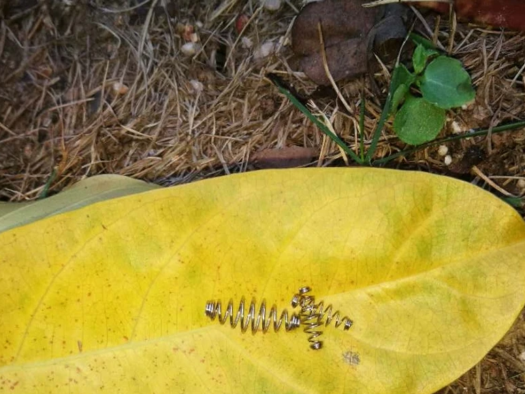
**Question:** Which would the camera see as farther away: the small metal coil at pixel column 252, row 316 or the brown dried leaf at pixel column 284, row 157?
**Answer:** the brown dried leaf

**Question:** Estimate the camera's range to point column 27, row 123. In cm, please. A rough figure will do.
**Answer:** 29 cm

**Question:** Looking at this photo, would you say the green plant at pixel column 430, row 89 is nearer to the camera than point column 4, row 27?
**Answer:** yes

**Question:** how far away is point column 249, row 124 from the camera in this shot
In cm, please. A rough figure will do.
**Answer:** 28 cm

